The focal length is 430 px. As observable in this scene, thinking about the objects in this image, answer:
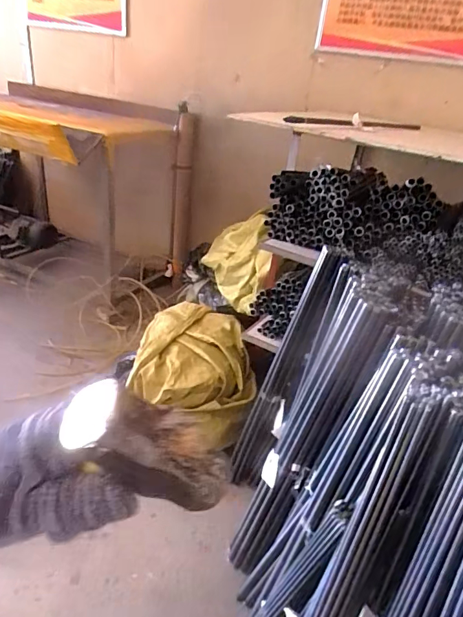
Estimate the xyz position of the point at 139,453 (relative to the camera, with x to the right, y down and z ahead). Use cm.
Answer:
(-4.4, 6.9, 20.4)

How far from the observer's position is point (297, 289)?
140.6 centimetres

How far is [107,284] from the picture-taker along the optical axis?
234.8 cm

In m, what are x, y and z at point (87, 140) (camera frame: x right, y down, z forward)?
(-0.647, -0.757, 1.914)

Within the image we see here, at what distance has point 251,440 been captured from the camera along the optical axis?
1.42 metres

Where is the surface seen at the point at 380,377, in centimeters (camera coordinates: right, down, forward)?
(33.2, 15.4, 95.0)

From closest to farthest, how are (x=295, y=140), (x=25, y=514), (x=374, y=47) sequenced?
(x=25, y=514) < (x=295, y=140) < (x=374, y=47)

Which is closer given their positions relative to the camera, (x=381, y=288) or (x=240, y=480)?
(x=381, y=288)

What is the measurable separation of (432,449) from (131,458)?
0.73 m

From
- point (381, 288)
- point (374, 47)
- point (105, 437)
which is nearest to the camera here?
point (105, 437)

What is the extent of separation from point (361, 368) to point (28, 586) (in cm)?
105.0

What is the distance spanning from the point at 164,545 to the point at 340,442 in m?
0.65

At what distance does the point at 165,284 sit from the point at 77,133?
936 millimetres

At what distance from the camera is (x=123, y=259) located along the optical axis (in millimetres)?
2527

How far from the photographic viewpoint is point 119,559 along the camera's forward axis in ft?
4.06

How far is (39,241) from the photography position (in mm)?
2671

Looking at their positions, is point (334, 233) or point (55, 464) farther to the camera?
point (334, 233)

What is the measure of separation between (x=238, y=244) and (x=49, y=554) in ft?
4.24

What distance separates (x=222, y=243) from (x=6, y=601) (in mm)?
1429

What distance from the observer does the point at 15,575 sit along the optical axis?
1.16 meters

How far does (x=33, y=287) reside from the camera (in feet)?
7.88

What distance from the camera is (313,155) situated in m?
1.39

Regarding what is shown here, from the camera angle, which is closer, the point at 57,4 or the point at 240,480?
the point at 240,480
